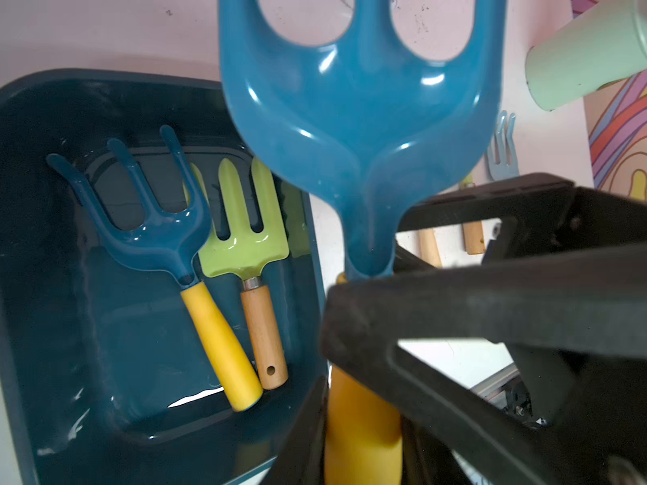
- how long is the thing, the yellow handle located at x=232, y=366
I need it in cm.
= 9.8
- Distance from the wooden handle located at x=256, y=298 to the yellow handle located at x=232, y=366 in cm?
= 5.1
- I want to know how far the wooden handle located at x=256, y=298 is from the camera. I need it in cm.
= 22.2
